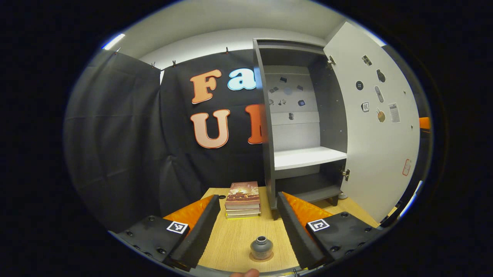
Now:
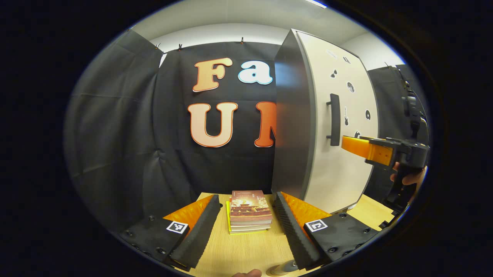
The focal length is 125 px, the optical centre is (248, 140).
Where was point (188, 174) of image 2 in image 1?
[197, 172]
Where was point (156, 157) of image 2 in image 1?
[170, 161]
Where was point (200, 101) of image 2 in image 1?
[199, 111]
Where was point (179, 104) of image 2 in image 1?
[183, 115]
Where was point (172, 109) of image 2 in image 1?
[178, 120]
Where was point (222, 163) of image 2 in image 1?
[223, 160]
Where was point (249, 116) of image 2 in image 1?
[241, 119]
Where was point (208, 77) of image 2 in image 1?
[203, 89]
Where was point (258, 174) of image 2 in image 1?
[255, 168]
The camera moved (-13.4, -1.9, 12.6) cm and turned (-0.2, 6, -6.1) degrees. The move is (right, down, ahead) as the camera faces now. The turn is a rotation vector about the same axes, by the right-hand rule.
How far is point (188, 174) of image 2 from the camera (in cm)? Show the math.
Match in image 1: (197, 172)
Lens distortion: too large to triangulate
Depth by eye ≈ 81.0 cm
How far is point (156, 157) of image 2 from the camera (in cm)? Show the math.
Match in image 1: (170, 161)
Lens distortion: too large to triangulate
Depth by eye ≈ 66.5 cm
